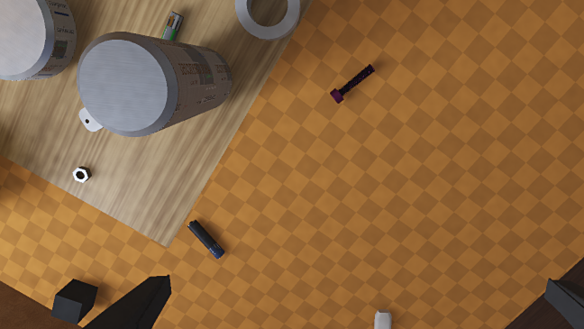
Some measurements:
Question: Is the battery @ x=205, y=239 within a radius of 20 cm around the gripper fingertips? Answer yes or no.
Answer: no

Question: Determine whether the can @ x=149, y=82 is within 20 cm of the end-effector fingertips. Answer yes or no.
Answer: yes

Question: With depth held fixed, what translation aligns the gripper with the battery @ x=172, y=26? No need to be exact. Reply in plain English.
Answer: 12 cm to the left and 9 cm up.

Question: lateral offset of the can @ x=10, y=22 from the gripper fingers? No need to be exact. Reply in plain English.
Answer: Something like 24 cm to the left.

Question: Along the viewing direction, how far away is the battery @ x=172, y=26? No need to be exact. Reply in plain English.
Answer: 28 cm from the camera.

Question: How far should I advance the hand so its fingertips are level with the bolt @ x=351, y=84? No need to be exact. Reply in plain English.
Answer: 22 cm from the fingertips.

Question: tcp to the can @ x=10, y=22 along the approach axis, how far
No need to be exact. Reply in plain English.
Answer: Around 20 cm forward.

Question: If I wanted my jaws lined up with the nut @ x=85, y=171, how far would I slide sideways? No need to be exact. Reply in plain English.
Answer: Probably 22 cm to the left.

